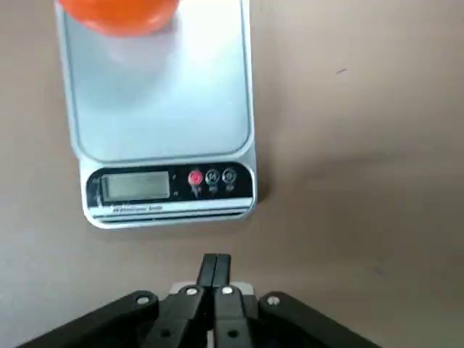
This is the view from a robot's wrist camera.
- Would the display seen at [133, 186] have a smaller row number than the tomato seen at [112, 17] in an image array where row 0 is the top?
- no
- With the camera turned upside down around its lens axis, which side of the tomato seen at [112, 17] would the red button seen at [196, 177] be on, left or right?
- left
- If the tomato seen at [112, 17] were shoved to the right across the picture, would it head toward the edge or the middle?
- the middle
